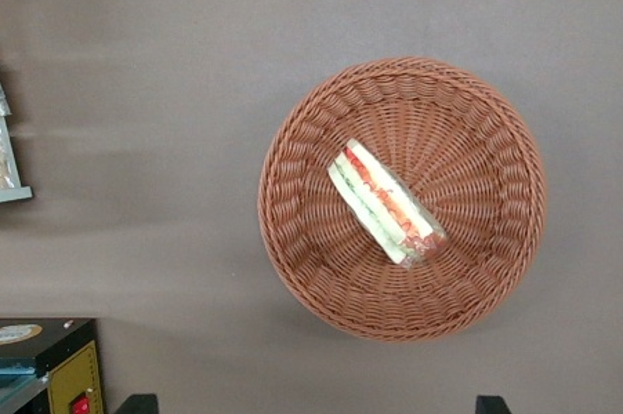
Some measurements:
### I'm curious how wide the round reddish-brown woven wicker basket is. I need it in m.
about 0.291 metres

